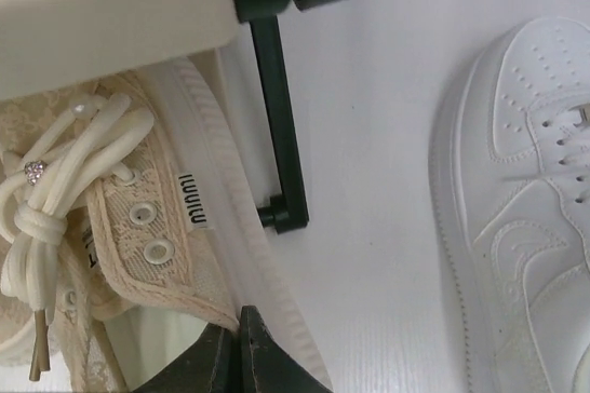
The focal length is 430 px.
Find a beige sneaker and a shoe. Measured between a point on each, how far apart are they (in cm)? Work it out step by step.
Beige sneaker: at (130, 154), depth ≈ 12.4 cm
Shoe: at (513, 138), depth ≈ 23.7 cm
Offset across the image ≈ 18.8 cm
Depth offset = 23.7 − 12.4 = 11.3 cm
Distance = √(offset across the image² + depth offset²) = √(18.8² + 11.3²) = 21.9 cm
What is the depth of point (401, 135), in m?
0.298
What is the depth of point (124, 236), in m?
0.119
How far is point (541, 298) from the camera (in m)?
0.201
